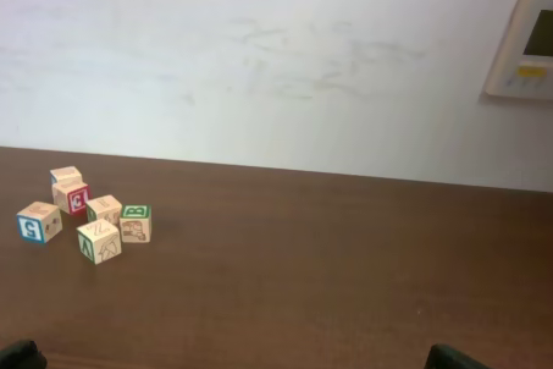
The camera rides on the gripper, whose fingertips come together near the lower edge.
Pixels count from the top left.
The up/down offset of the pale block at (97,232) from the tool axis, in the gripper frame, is 0.102 m down.
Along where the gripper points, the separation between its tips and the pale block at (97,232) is 0.271 m.
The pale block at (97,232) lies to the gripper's left.
